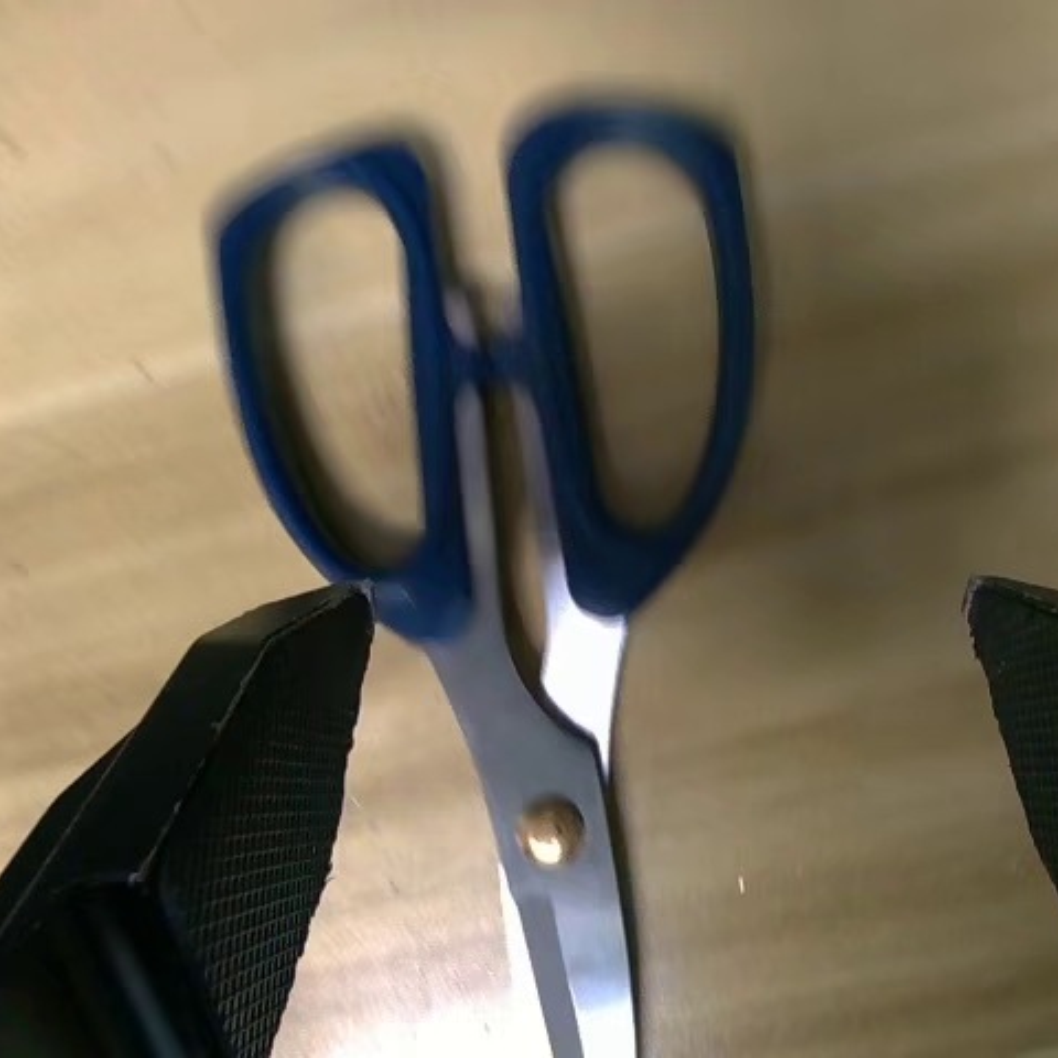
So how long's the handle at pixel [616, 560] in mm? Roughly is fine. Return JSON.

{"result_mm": 83}

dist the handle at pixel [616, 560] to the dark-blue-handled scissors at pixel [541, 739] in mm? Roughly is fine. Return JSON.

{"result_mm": 31}

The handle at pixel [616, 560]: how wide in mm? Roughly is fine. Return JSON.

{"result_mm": 38}

